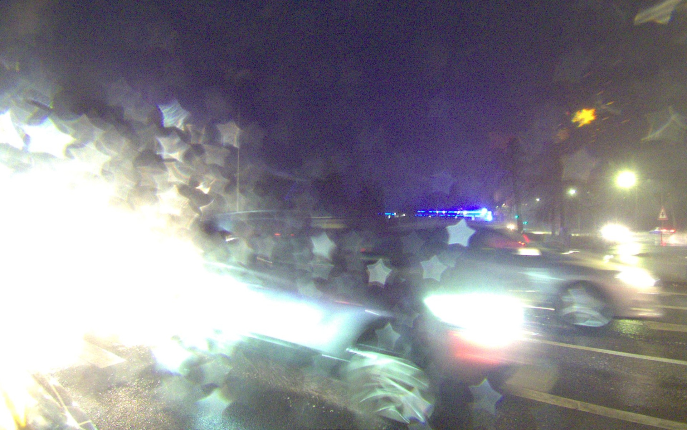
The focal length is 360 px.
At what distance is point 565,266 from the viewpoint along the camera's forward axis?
4835mm

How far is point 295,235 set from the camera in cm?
327

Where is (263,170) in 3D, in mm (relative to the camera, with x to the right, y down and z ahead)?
(-10590, -5913, 50494)

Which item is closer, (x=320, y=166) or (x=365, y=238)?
(x=365, y=238)

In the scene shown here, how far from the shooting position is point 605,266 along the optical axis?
15.8 feet

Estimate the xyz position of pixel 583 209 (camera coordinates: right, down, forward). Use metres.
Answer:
(22.48, -0.39, 32.67)

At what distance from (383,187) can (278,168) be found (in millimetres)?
16527

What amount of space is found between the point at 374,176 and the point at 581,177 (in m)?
21.1

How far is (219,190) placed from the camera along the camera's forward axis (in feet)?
181

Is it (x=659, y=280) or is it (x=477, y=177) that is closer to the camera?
(x=659, y=280)

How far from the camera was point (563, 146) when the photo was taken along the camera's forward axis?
40.8m

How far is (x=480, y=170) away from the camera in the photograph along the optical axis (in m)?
32.8

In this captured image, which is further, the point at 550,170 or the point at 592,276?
the point at 550,170

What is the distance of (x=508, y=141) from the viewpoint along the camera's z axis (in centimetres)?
2992

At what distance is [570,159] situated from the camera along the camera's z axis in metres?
33.4

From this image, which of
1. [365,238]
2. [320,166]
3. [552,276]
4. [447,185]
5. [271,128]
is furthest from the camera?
[447,185]

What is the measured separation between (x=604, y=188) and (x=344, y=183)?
86.6 feet

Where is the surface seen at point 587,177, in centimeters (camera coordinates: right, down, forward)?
(2329, -325, 3337)

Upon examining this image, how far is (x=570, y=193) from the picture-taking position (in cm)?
3313

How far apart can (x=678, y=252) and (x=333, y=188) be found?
1210 inches

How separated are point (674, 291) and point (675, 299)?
924mm

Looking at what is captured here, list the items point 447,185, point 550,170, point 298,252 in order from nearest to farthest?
point 298,252, point 550,170, point 447,185

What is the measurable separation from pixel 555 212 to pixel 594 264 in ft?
111
